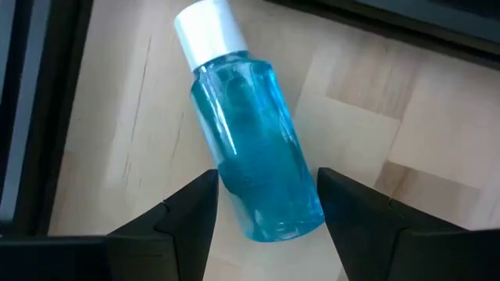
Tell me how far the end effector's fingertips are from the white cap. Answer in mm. 64
